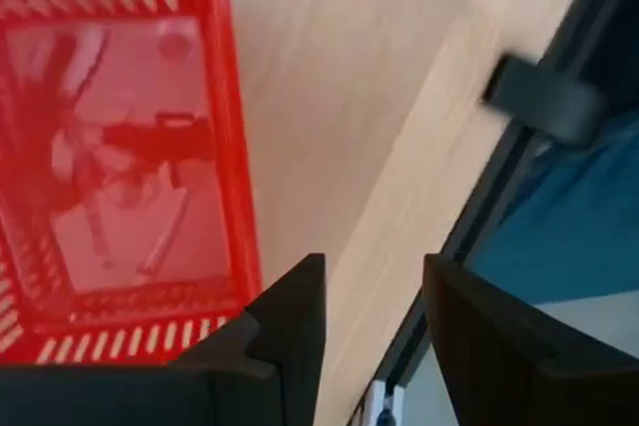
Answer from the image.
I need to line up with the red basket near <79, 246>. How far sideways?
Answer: left 11.7 cm
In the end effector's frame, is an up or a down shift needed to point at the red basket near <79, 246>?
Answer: down
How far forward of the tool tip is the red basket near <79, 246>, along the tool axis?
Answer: roughly 6.7 cm
